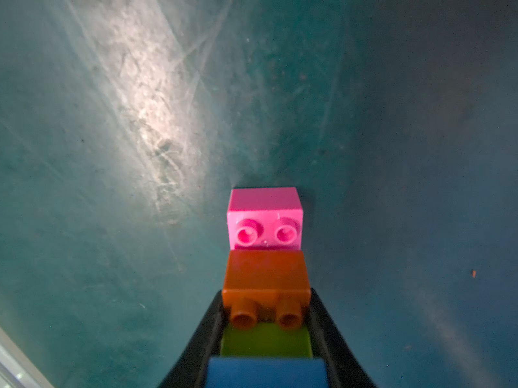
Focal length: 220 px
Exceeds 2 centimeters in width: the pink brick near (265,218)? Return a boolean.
True
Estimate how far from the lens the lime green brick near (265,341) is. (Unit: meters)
0.073 meters or so.
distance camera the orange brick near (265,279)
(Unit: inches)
Approximately 3.1 inches.
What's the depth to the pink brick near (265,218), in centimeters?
I'd say 9.0 centimeters.
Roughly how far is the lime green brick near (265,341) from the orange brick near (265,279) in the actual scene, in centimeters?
That's roughly 1.8 centimeters.
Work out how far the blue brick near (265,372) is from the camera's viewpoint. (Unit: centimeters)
5.6 centimeters or so.
